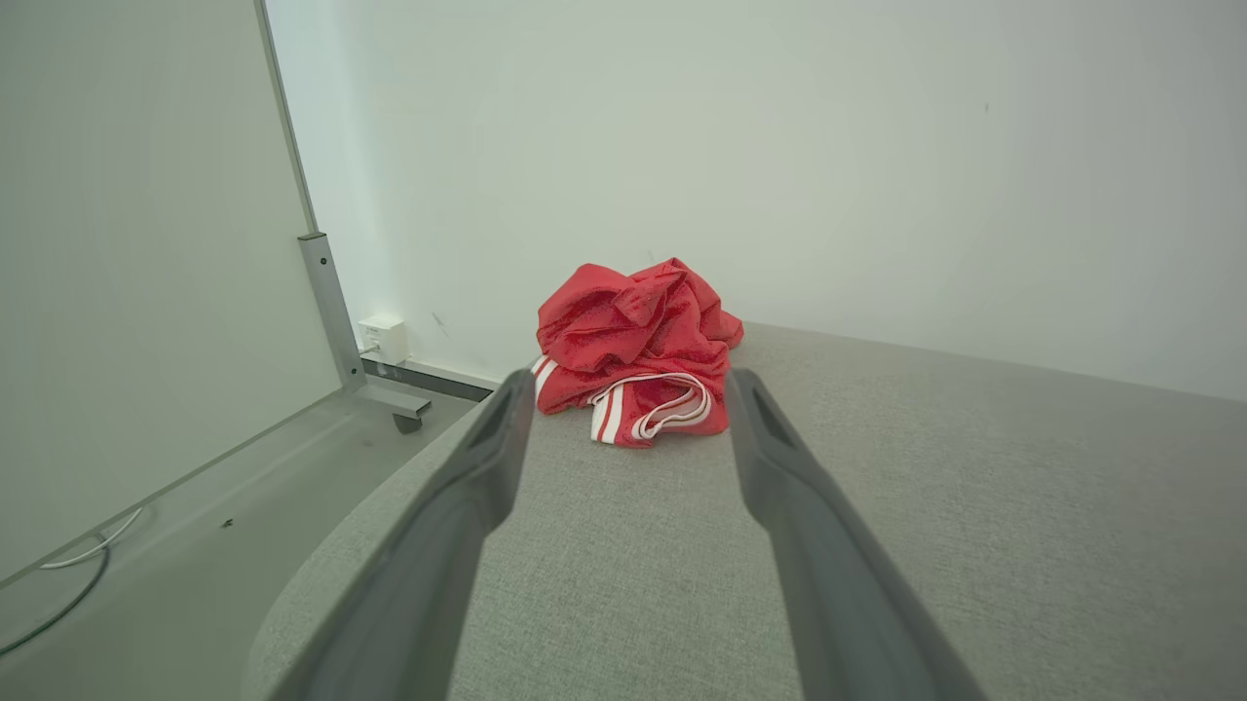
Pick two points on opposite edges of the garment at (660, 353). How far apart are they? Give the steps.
Real span ≈ 14.9 cm
Edge pixels: (538, 339), (730, 362)
Apparent span = √((730 - 538)² + (362 - 339)²) = 193 px
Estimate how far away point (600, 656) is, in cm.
21.5
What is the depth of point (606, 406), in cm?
34.8
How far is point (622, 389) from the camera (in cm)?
34.8
